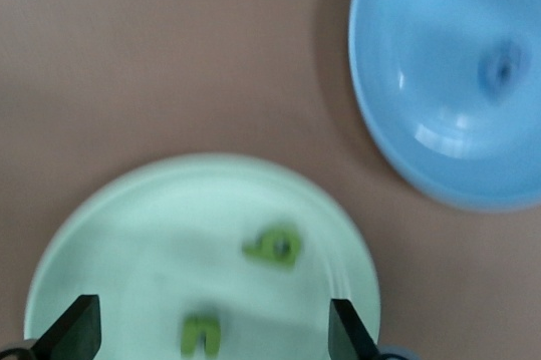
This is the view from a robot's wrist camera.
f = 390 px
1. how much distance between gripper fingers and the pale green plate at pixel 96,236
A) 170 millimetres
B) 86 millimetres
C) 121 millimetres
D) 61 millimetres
B
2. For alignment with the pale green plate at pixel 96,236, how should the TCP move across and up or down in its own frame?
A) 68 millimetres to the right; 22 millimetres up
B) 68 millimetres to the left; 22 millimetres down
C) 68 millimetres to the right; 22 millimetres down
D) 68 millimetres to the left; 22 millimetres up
D
